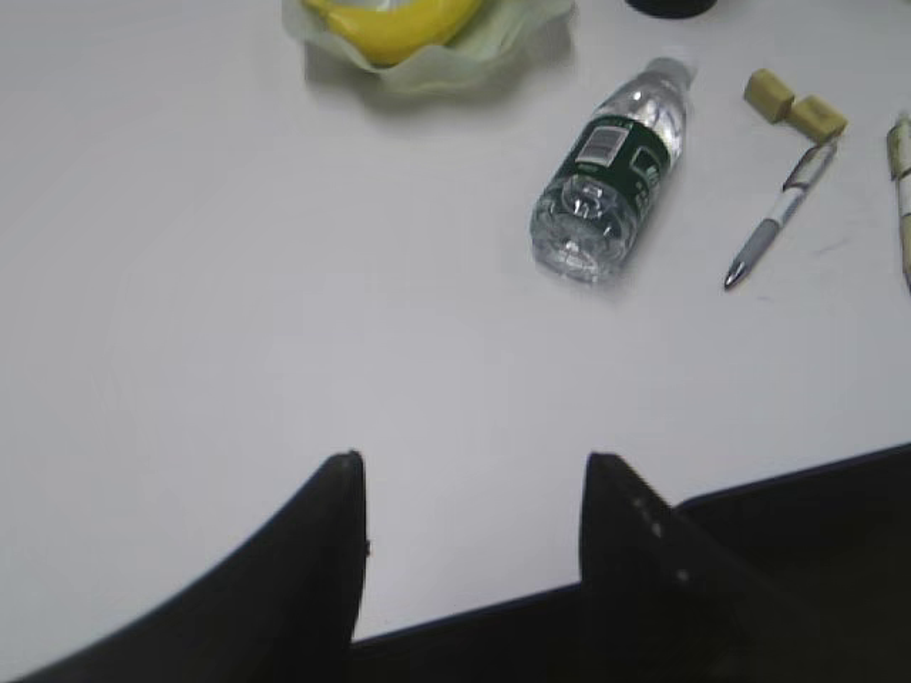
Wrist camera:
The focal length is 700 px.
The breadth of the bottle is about 2.2 inches.
